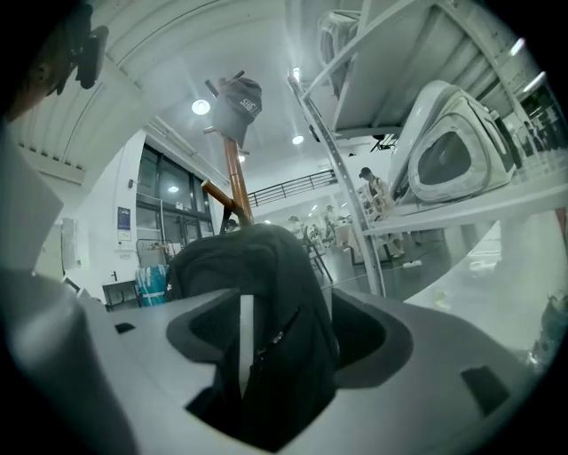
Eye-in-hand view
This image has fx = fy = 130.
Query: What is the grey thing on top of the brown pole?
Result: Cap
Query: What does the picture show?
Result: A fisheye view of a bright indoor space with a black bag in front of a gripper, a coat stand, white shelves and people in the background.
Query: Tell me which of the point at (193, 184) and the point at (187, 139) is more distant from the lens. Reply in plain English.
Result: Of the point at (193, 184) and the point at (187, 139), the one with the larger depth is the point at (193, 184).
Query: What distance separates the grey cap @ (240, 103) from the camera? Reply in plain English.
Result: Along the camera's viewing axis, the grey cap @ (240, 103) is 0.9 feet out.
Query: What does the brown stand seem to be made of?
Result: Wood
Query: From the grey cap @ (240, 103), how far is the point at (269, 211)? Reply in plain English.
Result: Straight-line distance, the grey cap @ (240, 103) to the point at (269, 211): 18.0 feet.
Query: I want to know how far the point at (380, 224) is from the camera. Reply in plain English.
Result: Seen from the camera, the point at (380, 224) lies at a depth of 1.2 feet.
